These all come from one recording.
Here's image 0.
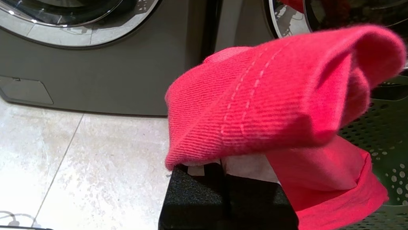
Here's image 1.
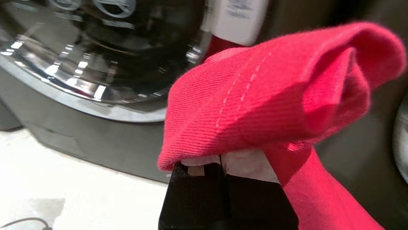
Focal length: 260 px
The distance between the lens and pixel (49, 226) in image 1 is 65.9 cm.
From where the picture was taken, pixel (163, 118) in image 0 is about 88.4 cm away.
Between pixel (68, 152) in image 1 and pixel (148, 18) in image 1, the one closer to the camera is pixel (148, 18) in image 1.
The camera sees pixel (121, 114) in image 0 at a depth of 86.8 cm.
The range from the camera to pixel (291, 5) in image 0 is 50.3 cm.
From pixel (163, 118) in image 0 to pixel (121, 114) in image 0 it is 14.4 cm.
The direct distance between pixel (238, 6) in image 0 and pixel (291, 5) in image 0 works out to 10.5 cm.
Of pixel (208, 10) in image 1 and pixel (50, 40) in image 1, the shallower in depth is pixel (208, 10) in image 1.
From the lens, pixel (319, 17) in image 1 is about 31.5 cm away.
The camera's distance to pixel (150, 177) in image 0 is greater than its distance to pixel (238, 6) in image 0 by 22.0 cm.
